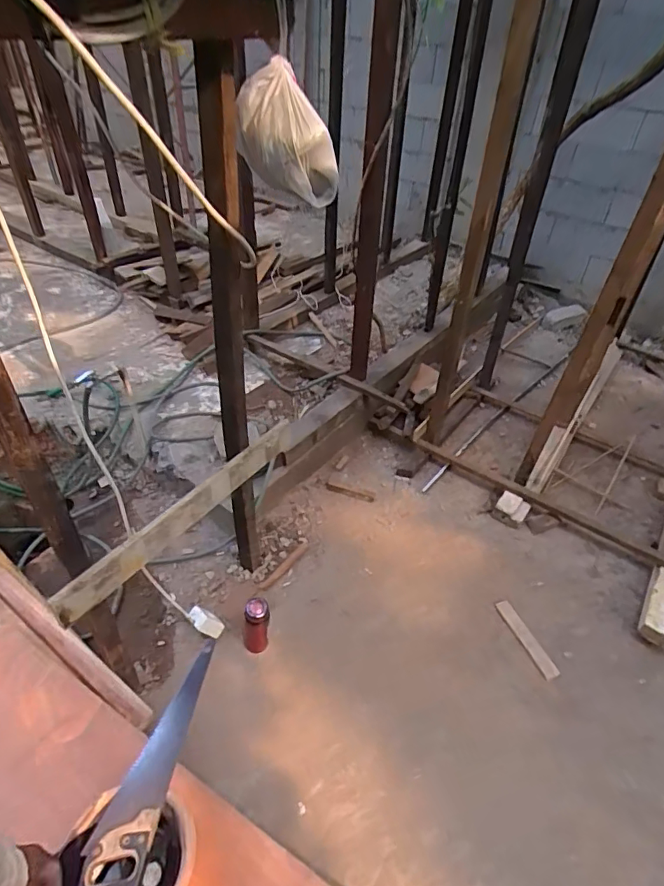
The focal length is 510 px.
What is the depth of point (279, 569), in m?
1.855
